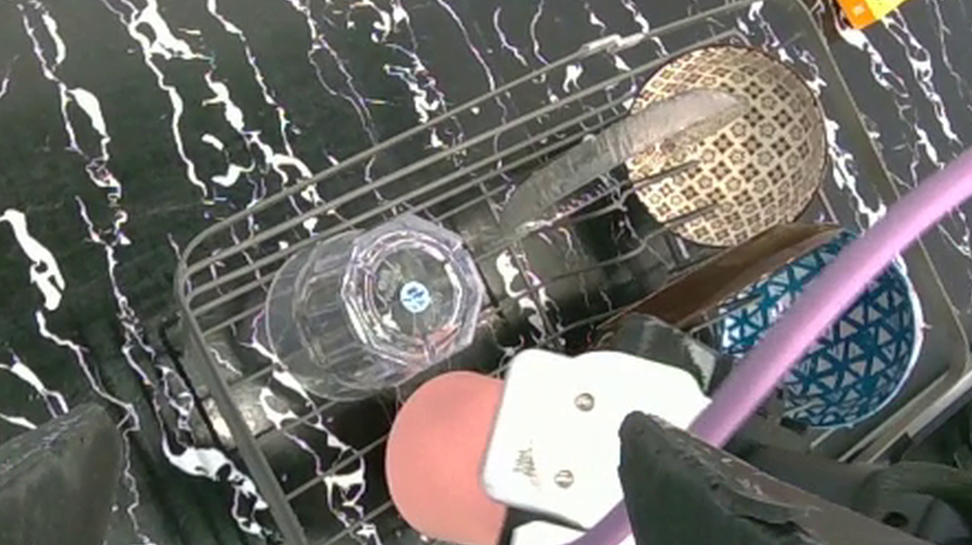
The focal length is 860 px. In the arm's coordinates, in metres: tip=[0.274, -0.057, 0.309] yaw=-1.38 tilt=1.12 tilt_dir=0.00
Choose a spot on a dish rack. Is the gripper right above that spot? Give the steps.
Dish rack: pixel (201, 253)
Going straight down, the gripper lands at: (153, 478)
Offset right in the picture ~ 0.016 m
Offset up in the picture ~ 0.116 m
Picture right, in the arm's axes = (cos(yaw), sin(yaw)) = (cos(-1.38), sin(-1.38)) = (0.190, -0.982)
Picture up, in the arm's axes = (-sin(yaw), cos(yaw)) = (0.982, 0.190)
Move = offset right * picture right + offset up * picture up = 0.016 * (0.190, -0.982) + 0.116 * (0.982, 0.190) = (0.117, 0.006) m
New position = tip + move = (0.274, -0.057) + (0.117, 0.006) = (0.391, -0.051) m
Length of the move = sqrt(0.117**2 + 0.006**2) = 0.117 m
Lined up (within 0.02 m)? 0.117 >= 0.02, so no
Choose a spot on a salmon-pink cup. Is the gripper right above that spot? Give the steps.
Salmon-pink cup: pixel (445, 453)
Going straight down, the gripper lands at: (153, 478)
Offset right in the picture ~ 0.113 m
Offset up in the picture ~ 0.011 m
Picture right, in the arm's axes = (cos(yaw), sin(yaw)) = (cos(-1.38), sin(-1.38)) = (0.190, -0.982)
Picture up, in the arm's axes = (-sin(yaw), cos(yaw)) = (0.982, 0.190)
Move = offset right * picture right + offset up * picture up = 0.113 * (0.190, -0.982) + 0.011 * (0.982, 0.190) = (0.032, -0.109) m
New position = tip + move = (0.274, -0.057) + (0.032, -0.109) = (0.306, -0.166) m
Length of the move = sqrt(0.032**2 + (-0.109)**2) = 0.114 m
Lined up (within 0.02 m)? 0.114 >= 0.02, so no
